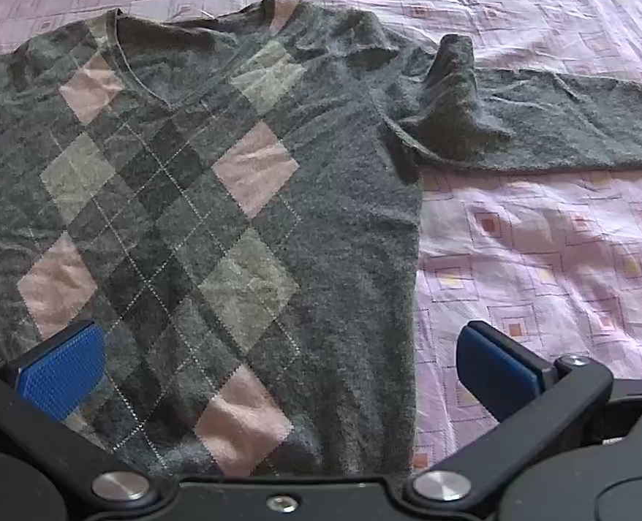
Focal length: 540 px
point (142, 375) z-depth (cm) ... 36.1
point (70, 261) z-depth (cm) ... 39.1
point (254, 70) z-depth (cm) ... 47.6
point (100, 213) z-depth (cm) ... 41.1
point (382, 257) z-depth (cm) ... 40.4
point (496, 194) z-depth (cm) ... 43.4
